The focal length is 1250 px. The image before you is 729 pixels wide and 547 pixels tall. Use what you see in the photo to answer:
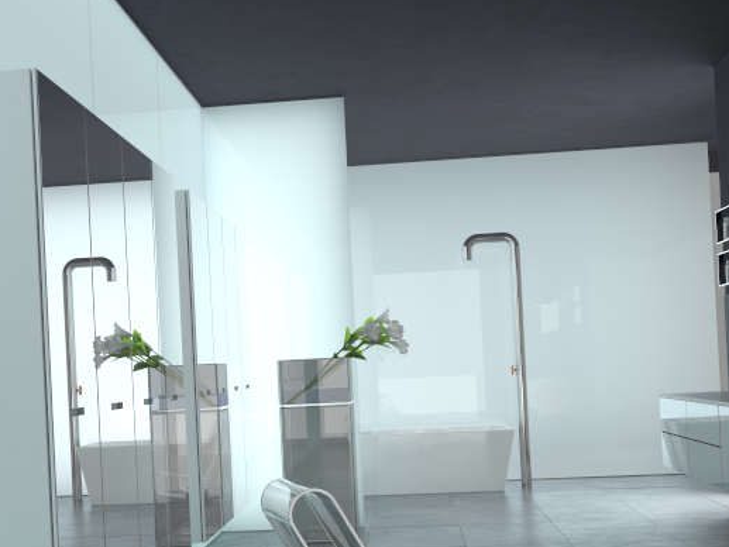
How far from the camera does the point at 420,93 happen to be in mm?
11255

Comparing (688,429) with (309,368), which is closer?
(688,429)

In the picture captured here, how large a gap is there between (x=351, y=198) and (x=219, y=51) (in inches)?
225

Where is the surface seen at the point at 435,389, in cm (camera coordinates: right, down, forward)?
(82, 136, 1470)

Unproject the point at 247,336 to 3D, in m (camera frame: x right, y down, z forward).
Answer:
(-0.97, 0.52, 10.32)

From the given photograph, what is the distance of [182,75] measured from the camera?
32.7 ft

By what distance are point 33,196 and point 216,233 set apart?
14.3 feet

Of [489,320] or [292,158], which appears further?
[489,320]

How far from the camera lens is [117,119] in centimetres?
770

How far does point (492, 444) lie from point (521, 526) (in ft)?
9.58

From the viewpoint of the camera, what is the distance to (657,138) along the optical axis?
47.5ft

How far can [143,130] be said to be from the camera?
27.8 feet

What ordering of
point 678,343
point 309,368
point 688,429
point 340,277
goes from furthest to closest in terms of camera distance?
point 678,343, point 340,277, point 309,368, point 688,429

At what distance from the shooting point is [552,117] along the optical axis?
12793 mm

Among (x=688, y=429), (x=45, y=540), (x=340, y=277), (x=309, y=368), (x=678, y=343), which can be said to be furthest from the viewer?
(x=678, y=343)

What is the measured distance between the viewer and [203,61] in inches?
377

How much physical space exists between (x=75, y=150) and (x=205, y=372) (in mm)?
3173

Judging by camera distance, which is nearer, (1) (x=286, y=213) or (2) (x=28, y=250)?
(2) (x=28, y=250)

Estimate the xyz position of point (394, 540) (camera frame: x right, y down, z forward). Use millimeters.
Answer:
(239, 2143, 9981)

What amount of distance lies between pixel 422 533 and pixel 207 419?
301cm

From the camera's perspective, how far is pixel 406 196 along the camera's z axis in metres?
14.9

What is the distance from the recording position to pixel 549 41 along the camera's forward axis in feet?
31.9

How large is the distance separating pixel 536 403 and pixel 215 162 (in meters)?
5.46
